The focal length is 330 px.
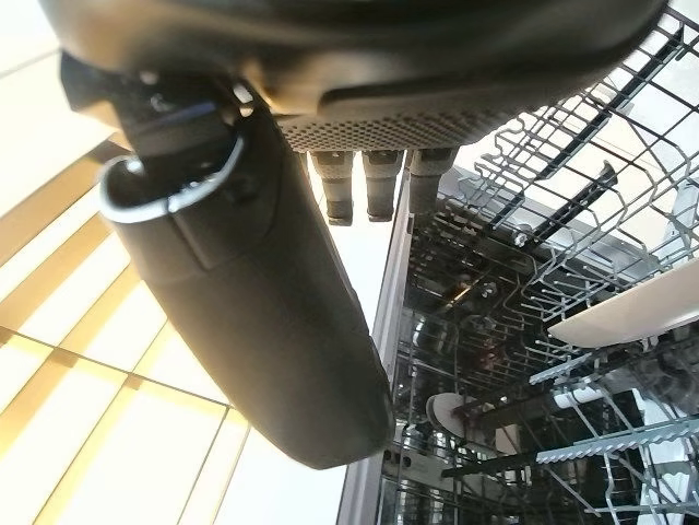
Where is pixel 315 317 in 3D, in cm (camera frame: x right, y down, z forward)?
(-0.7, 0.9, 6.7)

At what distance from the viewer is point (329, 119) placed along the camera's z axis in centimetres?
6.5

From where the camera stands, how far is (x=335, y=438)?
80mm

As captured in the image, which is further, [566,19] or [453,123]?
[453,123]

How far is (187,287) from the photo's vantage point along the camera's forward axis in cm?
5.8

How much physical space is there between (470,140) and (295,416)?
0.074 meters

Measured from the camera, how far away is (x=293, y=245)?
6.0 cm

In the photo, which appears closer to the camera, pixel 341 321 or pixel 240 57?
pixel 240 57

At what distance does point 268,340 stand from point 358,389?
28mm

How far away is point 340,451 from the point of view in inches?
3.27

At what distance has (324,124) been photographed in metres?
0.068

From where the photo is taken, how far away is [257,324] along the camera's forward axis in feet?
0.204

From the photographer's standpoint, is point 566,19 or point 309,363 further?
point 309,363

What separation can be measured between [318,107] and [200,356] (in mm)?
54

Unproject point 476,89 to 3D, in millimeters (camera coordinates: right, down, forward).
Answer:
(21, -30, 54)

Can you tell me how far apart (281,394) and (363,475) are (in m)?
0.169

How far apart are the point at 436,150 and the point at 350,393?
3.13 inches

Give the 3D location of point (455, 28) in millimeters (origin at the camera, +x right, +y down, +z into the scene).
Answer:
(14, -31, 43)

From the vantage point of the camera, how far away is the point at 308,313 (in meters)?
0.066

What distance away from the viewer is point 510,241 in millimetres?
483

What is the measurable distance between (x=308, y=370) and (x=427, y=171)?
9.1cm
